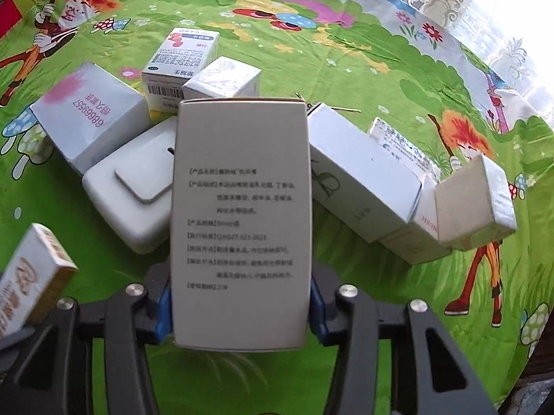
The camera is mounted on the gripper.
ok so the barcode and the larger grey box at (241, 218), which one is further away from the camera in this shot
the barcode
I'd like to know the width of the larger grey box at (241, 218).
1.9 inches
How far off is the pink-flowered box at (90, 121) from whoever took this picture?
5.3 inches
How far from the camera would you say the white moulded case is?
4.9 inches
